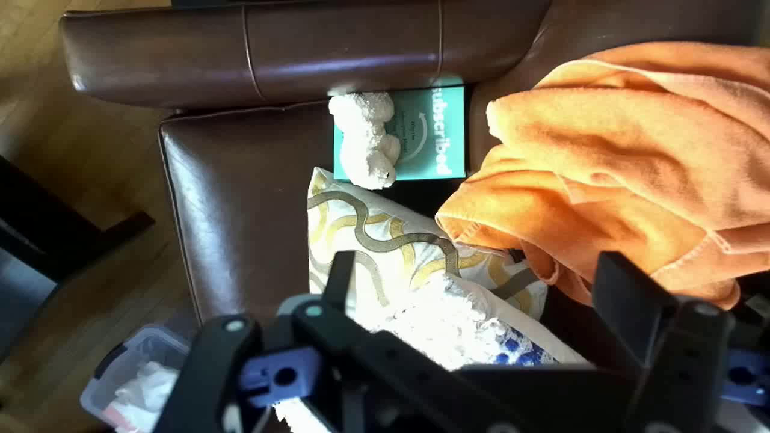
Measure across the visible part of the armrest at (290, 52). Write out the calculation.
Physical size ~ 64.3 cm
Opposite edges: (68, 63), (531, 41)
Apparent size = sqrt((531 - 68)**2 + (63 - 41)**2) = 464 px
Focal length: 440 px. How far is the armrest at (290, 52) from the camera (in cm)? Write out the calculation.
Depth = focal length * physical size / apparent size = 440 * 64.3 / 464 = 61.0 cm
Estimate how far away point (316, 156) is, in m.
0.830
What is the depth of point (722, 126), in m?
0.470
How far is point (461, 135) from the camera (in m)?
0.759
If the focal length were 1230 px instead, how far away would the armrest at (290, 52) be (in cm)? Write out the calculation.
Depth = focal length * physical size / apparent size = 1230 * 64.3 / 464 = 170.5 cm
